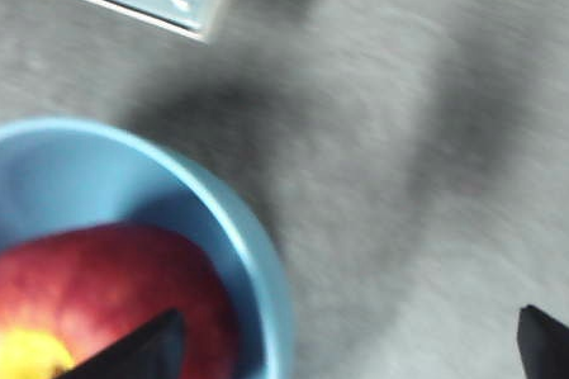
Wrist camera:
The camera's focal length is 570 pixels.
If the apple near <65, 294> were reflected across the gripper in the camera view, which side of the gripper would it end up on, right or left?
right
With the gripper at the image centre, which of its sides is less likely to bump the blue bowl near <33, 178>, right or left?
right
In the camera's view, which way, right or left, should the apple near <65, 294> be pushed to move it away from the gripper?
left
